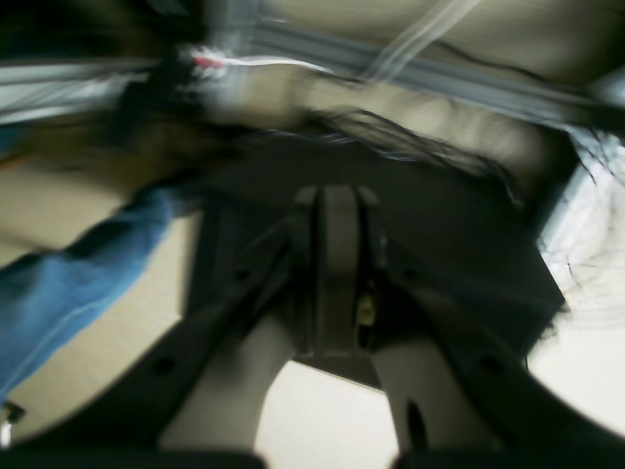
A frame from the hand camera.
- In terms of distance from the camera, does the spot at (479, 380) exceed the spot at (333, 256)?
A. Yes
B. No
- B.
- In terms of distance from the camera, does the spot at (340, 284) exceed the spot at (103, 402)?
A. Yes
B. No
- A.
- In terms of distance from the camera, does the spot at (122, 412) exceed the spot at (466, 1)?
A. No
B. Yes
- A.
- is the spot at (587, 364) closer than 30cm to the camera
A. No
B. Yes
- A.
